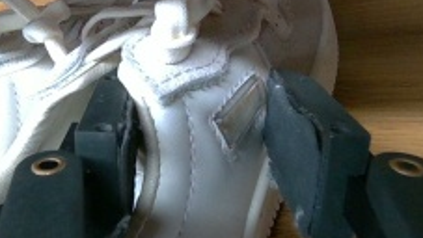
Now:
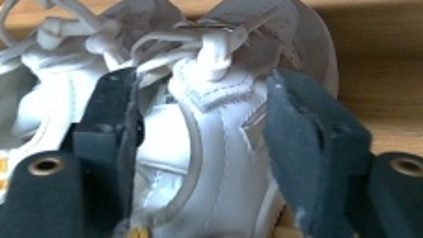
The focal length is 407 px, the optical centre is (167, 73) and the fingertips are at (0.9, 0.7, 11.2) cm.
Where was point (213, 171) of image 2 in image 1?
[177, 183]
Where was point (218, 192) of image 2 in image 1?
[186, 209]
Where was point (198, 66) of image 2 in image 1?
[152, 43]
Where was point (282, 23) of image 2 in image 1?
out of view
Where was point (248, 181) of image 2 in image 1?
[226, 189]
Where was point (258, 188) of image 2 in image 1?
[240, 196]
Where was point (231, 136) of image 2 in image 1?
[200, 134]
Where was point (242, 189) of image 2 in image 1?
[219, 200]
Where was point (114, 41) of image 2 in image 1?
[58, 27]
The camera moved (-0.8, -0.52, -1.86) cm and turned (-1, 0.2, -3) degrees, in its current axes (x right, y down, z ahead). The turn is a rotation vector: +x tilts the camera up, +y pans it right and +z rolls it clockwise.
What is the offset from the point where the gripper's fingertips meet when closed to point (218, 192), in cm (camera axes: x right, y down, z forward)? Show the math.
Same point in image 1: (186, 209)
Lens distortion: small
Corrected for the turn = (186, 209) rotated by (1, -0.2, 3) degrees = (178, 202)
Parallax in x = 178 - 218 = -40 px
Pixels from centre = 178 - 167 = 11 px
Depth = (focal length * move right - pixels from centre * move ahead) / parallax = (407 * (-0.8) - 11 * (-1.86)) / (-40) = (-325.6 - (-20.46)) / (-40) = -305.14 / (-40) = 7.6 cm
Right of the camera = (x - centre x) * depth / focal length = (218 - 167) * 7.6 / 407 = 1.0 cm
Down from the camera = (y - centre y) * depth / focal length = (192 - 73) * 7.6 / 407 = 2.2 cm
Offset = (right, down, depth) - fingertips = (1.0, 2.2, 7.6) - (0.9, 0.7, 11.2) = (0.1, 1.5, -3.6) cm
Between the fingers? maybe
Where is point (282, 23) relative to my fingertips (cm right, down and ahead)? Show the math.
Same point in image 1: out of view, so can't triangulate
Estimated depth: about 14.7 cm
Right of the camera = (x - centre x) * depth / focal length = (282 - 167) * 14.7 / 407 = 4.2 cm
Down from the camera = (y - centre y) * depth / focal length = (23 - 73) * 14.7 / 407 = -1.8 cm
Offset = (right, down, depth) - fingertips = (4.2, -1.8, 14.7) - (0.9, 0.7, 11.2) = (3.3, -2.5, 3.5) cm
Between the fingers? no
